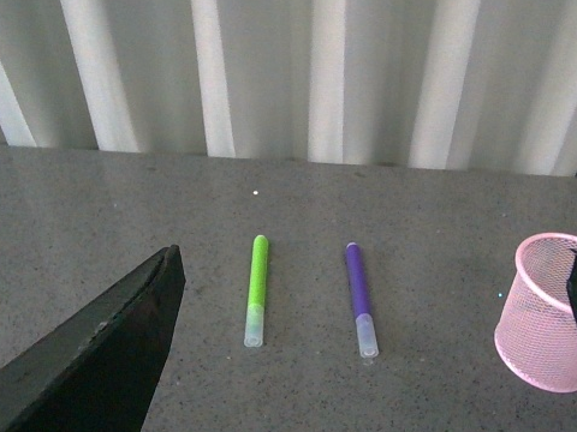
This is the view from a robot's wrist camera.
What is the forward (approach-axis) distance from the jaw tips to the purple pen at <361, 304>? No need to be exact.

24 centimetres

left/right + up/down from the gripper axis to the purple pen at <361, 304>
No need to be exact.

2 centimetres right; 26 centimetres down

